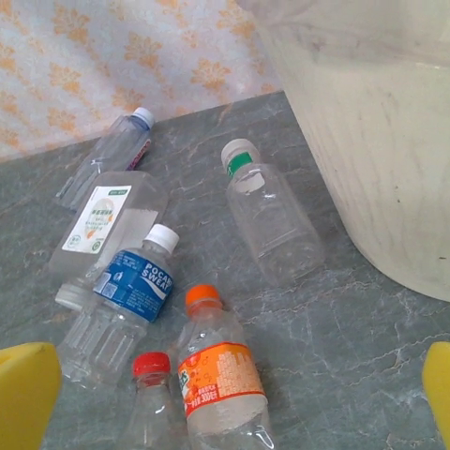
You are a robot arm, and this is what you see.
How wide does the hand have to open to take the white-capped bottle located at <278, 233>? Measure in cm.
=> 5.7 centimetres
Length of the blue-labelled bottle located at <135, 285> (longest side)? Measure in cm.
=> 15.7 centimetres
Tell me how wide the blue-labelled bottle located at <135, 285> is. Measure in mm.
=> 59 millimetres
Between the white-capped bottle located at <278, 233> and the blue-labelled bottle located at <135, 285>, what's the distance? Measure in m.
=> 0.136 metres
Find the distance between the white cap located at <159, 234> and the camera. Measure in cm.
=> 36.5 centimetres
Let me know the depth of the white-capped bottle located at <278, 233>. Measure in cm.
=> 31.0 centimetres
